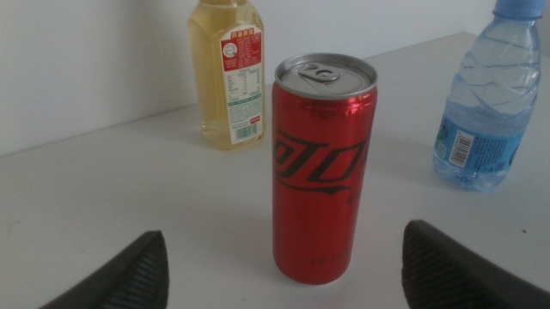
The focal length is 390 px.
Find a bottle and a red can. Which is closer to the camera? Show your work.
Bottle: at (224, 22), depth ≈ 33.2 cm
Red can: at (325, 91), depth ≈ 18.7 cm
Depths: 18.7 < 33.2
Closer: red can
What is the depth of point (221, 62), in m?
0.34
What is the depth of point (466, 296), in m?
0.08
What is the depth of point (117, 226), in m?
0.32
